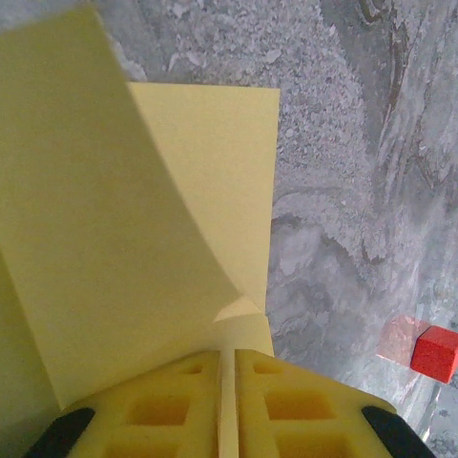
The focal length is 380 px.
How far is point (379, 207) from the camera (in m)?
0.169
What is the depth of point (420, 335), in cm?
33.0
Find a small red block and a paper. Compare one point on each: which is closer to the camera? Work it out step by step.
Small red block: pixel (439, 347), depth ~ 31.3 cm
Paper: pixel (116, 274), depth ~ 6.7 cm
Depths: 6.7 < 31.3
Closer: paper
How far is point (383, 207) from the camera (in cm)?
17.2
